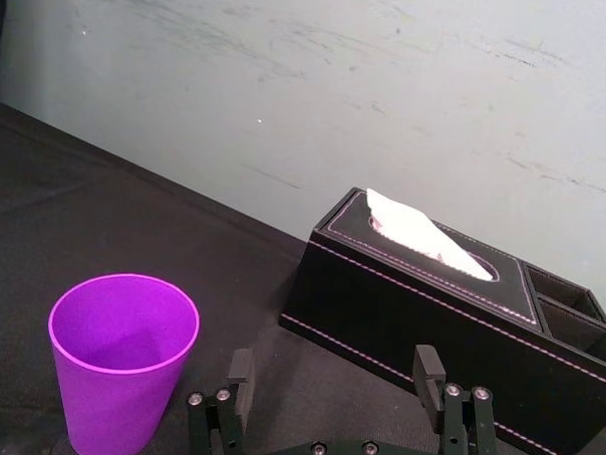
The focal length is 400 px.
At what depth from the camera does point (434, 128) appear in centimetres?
61.6

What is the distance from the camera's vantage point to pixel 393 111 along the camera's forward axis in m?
0.629

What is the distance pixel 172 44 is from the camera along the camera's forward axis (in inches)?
28.28

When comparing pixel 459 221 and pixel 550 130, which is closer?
pixel 550 130

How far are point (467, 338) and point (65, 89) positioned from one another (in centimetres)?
90.8

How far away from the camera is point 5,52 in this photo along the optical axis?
0.849m

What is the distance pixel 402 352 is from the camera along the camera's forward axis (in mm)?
296

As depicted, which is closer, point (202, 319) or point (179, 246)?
point (202, 319)

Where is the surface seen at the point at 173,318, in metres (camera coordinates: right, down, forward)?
(-0.070, 0.049, 0.213)

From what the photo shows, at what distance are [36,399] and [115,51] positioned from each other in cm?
72.6

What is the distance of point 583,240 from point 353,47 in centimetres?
46.6

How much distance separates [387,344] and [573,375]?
0.122 m

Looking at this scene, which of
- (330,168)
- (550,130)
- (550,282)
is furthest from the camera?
(330,168)

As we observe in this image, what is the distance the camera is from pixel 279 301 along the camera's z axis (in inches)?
14.07

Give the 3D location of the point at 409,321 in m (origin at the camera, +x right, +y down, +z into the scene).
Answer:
(0.078, 0.069, 0.284)

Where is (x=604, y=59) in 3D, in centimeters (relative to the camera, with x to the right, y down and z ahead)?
(39.8, -22.2, 51.6)

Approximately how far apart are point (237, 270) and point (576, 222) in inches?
20.91

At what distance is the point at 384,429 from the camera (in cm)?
27.1

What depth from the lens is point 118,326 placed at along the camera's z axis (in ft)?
0.709

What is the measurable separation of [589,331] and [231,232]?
33.8 cm

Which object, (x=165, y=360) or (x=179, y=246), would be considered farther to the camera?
(x=179, y=246)

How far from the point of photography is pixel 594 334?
299mm

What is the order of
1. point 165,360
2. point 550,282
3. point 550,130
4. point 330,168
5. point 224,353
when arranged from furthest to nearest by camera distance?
point 330,168, point 550,130, point 550,282, point 224,353, point 165,360
